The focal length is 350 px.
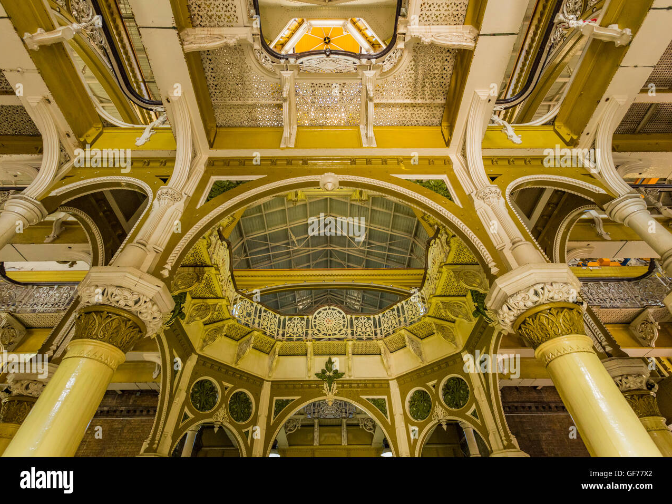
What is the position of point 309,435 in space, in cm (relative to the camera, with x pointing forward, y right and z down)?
(1322, -99, 690)

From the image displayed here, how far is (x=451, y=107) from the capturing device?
6229 mm

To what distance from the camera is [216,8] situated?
5.10m

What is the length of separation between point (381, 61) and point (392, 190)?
7.17 feet

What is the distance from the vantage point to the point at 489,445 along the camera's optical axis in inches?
281

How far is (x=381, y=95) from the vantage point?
6.33 m

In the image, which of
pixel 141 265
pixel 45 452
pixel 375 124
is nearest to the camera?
pixel 45 452

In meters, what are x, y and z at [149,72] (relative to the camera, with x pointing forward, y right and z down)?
(10.89, -5.76, -5.56)

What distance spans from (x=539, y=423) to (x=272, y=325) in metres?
8.29

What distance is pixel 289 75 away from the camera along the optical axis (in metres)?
5.80

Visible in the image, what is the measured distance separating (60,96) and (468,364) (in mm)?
9219

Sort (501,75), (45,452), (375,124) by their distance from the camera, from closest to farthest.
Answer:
(45,452) → (501,75) → (375,124)

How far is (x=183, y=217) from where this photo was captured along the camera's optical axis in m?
5.35

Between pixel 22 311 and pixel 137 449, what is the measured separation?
474cm

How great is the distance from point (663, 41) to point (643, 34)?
13.4 inches

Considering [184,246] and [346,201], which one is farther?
[346,201]

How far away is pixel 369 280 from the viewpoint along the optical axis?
10890 millimetres

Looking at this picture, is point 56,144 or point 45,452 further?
point 56,144

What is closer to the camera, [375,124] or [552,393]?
[375,124]

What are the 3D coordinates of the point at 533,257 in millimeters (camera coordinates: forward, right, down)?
(4463, 2508, 70)

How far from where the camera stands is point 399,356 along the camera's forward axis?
9.54 m

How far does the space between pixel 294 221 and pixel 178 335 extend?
9.87 metres

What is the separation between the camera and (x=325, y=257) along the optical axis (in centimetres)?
1972
